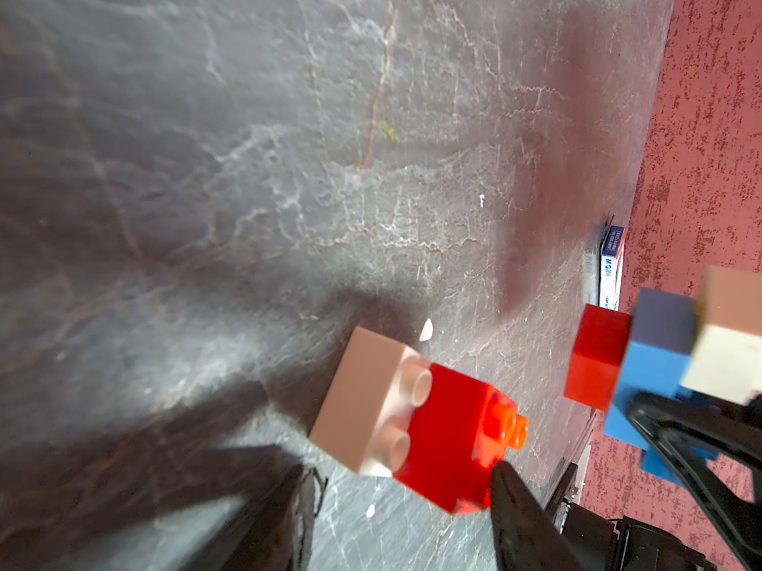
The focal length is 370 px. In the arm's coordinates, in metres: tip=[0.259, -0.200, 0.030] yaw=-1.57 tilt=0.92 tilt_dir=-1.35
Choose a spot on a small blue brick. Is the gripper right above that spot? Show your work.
Small blue brick: pixel (655, 363)
Where the gripper would land: (400, 482)
Gap right in the image ≈ 0.097 m
Gap up in the image ≈ 0.005 m
Image right, in the arm's axes = (cos(yaw), sin(yaw)) = (cos(-1.57), sin(-1.57)) = (0.001, -1.000)
Image up, in the arm's axes = (-sin(yaw), cos(yaw)) = (1.000, 0.001)
Move = gap right × image right + gap up × image up = 0.097 × (0.001, -1.000) + 0.005 × (1.000, 0.001) = (0.005, -0.097) m
Target = tip + move = (0.259, -0.200) + (0.005, -0.097) = (0.264, -0.297) m
Length of the move = √(0.005² + (-0.097)²) = 0.097 m
Lined up (within 0.02 m)? 0.097 ≥ 0.02, so no
